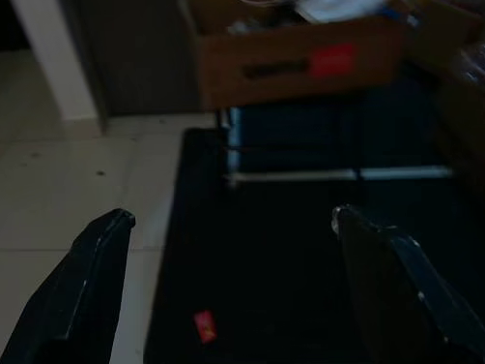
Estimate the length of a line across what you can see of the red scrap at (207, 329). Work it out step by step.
Physical span ≈ 7.3 cm
Edge pixels: (201, 311), (211, 341)
Apparent span = sqrt((211 - 201)^2 + (341 - 311)^2) = 32 px
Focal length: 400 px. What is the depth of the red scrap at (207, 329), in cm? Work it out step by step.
Distance from the camera = focal length * physical span / apparent span = 400 * 7.3 / 32 = 91.2 cm
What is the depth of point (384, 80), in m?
0.906
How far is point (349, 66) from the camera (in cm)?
86.9
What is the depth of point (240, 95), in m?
0.886
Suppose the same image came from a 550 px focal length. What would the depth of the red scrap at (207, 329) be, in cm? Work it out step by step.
Distance from the camera = focal length * physical span / apparent span = 550 * 7.3 / 32 = 125.5 cm
